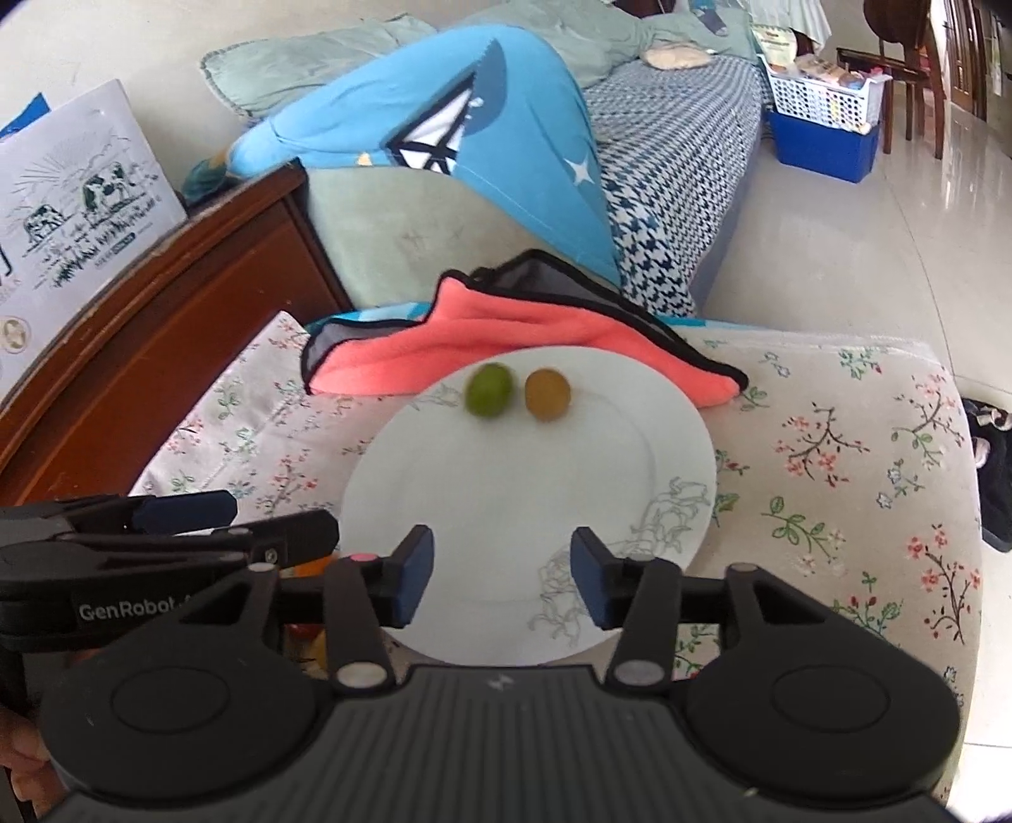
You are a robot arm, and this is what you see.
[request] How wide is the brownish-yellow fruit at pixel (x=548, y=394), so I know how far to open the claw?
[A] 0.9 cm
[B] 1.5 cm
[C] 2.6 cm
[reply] C
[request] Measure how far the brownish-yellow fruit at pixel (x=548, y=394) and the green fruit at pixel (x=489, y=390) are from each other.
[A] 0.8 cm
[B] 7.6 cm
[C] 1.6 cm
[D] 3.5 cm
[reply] D
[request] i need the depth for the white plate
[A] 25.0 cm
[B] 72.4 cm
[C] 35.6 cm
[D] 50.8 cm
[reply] A
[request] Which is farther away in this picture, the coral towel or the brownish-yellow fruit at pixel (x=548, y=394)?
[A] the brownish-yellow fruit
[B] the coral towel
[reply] B
